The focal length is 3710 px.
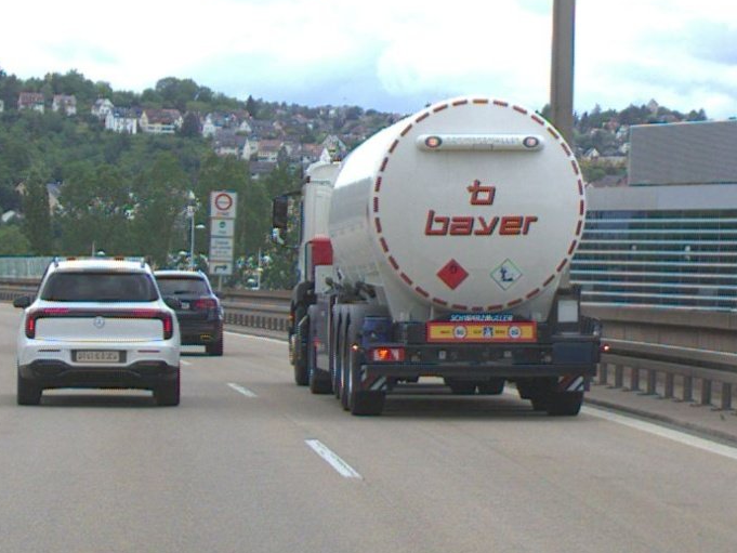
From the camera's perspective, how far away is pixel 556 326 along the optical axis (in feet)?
125

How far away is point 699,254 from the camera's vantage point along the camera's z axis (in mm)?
38346

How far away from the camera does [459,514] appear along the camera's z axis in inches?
946

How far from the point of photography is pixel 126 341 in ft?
134

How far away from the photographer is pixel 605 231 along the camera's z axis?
3825cm

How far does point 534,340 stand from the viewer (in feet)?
124

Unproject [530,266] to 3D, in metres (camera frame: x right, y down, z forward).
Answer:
(1.66, -0.10, 38.16)

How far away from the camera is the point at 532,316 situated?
1490 inches

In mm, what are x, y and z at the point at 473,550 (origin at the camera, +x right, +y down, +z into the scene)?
(592, 1532, 20888)

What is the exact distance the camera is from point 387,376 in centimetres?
3999

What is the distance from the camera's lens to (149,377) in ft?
135
